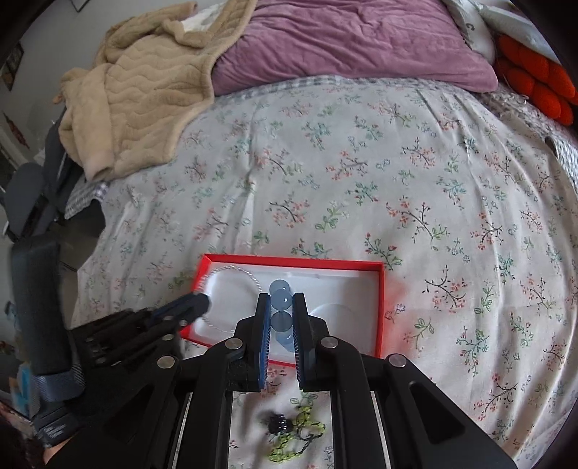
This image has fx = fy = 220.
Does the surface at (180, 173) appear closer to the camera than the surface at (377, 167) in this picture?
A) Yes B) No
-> B) No
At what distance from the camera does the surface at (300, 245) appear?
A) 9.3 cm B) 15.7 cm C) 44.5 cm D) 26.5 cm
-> D) 26.5 cm
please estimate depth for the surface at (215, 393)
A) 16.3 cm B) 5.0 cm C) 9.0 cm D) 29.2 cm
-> B) 5.0 cm
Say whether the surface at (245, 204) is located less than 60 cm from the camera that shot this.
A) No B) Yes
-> B) Yes
